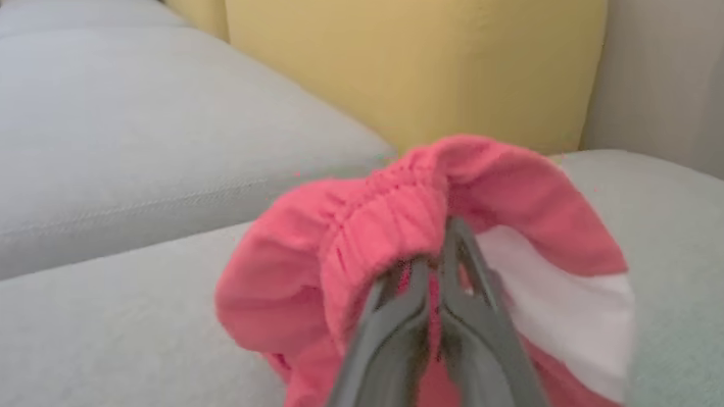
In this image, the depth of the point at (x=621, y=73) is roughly 77.8cm.
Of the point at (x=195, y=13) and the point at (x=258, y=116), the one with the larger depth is the point at (x=195, y=13).
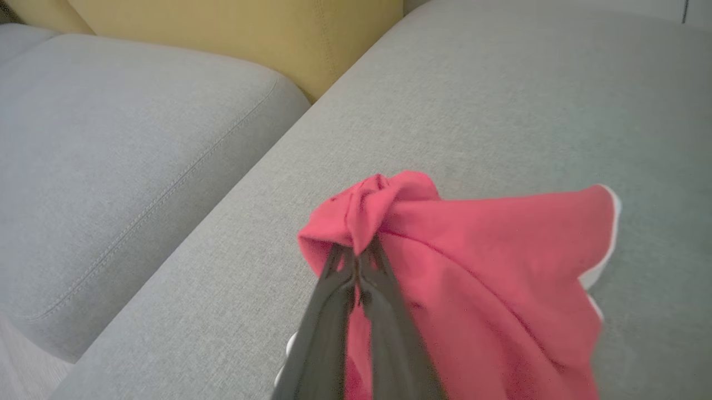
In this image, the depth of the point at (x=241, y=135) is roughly 44.1cm.
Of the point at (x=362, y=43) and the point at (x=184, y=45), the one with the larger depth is the point at (x=184, y=45).
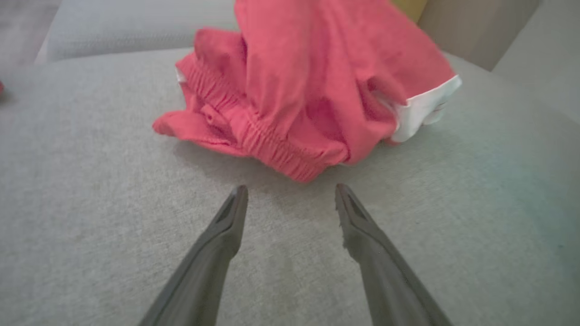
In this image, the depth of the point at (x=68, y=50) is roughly 36.4cm.
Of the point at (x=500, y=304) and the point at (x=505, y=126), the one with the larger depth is the point at (x=505, y=126).
